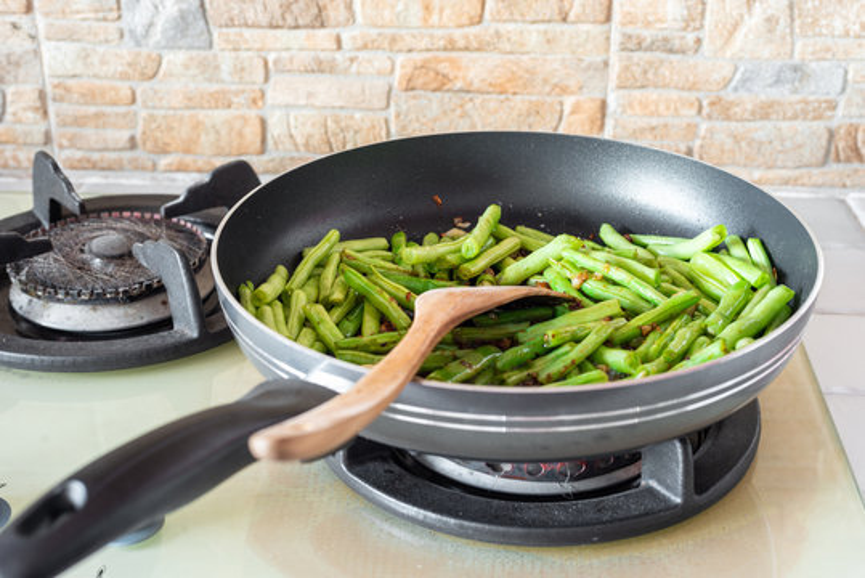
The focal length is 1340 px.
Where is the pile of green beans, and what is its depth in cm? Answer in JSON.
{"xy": [531, 341], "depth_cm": 62.3}
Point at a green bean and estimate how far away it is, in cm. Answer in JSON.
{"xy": [573, 318], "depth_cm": 64.1}
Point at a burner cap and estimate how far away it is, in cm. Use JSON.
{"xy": [103, 257], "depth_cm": 71.3}
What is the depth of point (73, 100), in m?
0.999
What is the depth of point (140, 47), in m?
0.975
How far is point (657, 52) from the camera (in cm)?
93.6
